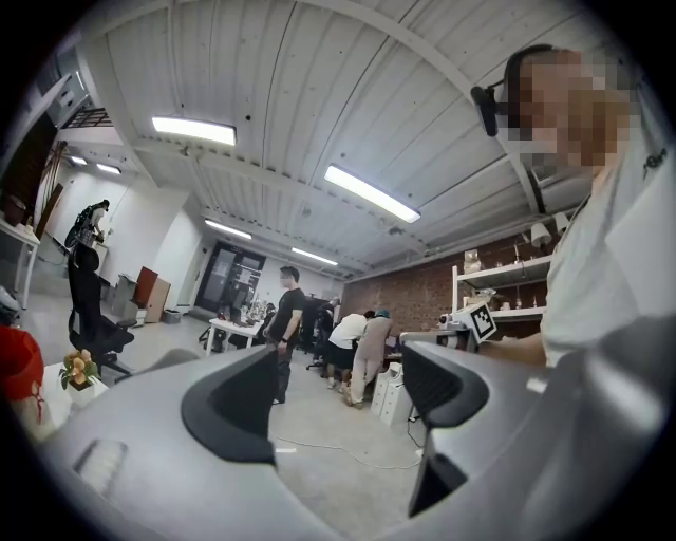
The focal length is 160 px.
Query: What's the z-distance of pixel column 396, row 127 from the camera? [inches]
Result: Approximately 46.3 in.
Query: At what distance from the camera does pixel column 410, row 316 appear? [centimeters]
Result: It's about 287.7 cm away.
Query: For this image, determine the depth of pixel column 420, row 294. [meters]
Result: Pixel column 420, row 294 sits about 2.836 m away.
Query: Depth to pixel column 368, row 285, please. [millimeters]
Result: Pixel column 368, row 285 sits about 4615 mm away.
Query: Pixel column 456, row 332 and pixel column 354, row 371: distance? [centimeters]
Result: Roughly 218.4 cm.
